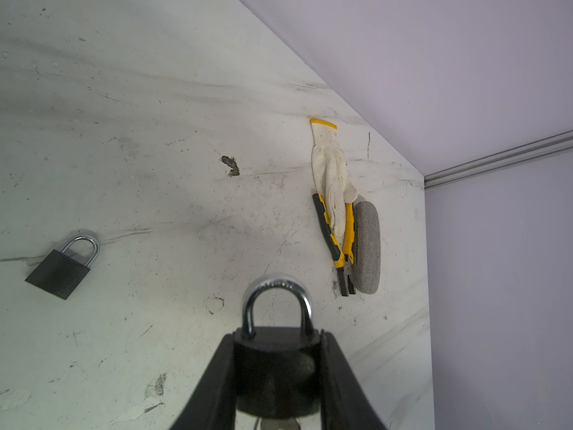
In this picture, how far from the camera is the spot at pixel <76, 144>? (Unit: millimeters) 229mm
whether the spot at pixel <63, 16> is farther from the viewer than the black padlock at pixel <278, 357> yes
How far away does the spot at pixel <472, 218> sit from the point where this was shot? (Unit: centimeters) 66.0cm
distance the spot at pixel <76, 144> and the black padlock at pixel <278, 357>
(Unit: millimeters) 273mm
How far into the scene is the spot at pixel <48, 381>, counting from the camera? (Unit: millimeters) 191mm
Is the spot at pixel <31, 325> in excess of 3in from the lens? yes
